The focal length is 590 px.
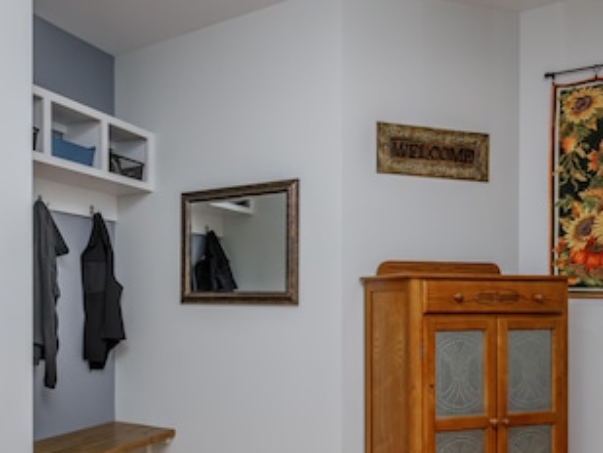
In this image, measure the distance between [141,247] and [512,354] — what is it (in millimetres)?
1939

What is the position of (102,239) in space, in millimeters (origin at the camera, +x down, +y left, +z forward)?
(66, 1057, 3004)

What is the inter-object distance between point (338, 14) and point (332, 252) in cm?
109

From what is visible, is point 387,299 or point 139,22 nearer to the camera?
point 387,299

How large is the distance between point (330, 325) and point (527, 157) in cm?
137

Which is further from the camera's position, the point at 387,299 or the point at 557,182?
the point at 557,182

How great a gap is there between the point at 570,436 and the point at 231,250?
6.20ft

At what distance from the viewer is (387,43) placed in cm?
299

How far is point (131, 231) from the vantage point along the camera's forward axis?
326cm

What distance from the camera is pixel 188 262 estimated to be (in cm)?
308

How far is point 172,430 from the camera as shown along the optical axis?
3026 millimetres

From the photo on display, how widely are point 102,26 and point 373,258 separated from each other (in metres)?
1.85

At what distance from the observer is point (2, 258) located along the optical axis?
1.84 m

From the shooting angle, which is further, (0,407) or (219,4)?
(219,4)

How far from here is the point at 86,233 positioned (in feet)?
10.0

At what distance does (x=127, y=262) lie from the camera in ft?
10.7

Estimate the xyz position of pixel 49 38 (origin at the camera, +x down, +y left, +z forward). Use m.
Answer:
(-0.96, 1.30, 3.00)

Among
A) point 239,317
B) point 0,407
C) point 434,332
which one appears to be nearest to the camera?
point 0,407

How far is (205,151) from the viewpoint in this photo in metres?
3.14

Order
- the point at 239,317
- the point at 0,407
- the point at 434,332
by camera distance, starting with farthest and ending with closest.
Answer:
the point at 239,317, the point at 434,332, the point at 0,407

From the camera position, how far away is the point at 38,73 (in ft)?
9.43

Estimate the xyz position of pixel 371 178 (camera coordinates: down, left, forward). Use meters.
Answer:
(-0.21, -0.31, 2.87)

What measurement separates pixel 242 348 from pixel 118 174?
110cm
